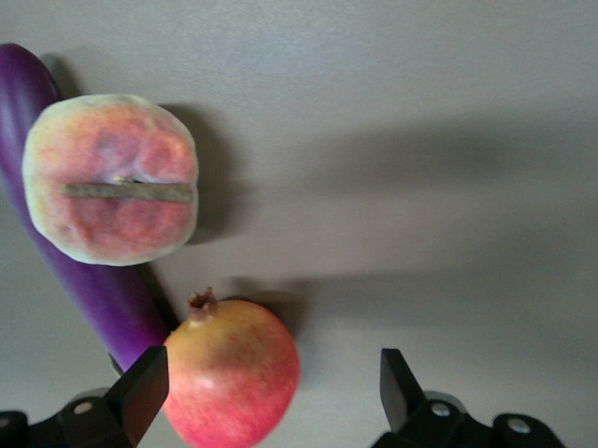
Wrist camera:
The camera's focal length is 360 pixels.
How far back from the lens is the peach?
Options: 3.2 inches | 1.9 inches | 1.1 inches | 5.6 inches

5.6 inches

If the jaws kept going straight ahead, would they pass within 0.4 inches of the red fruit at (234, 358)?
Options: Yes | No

No

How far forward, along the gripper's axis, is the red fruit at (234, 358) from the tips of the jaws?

0.3 inches

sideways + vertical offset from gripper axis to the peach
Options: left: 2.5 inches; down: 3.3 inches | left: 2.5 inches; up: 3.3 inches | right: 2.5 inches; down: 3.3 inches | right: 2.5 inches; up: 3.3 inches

left: 2.5 inches; up: 3.3 inches

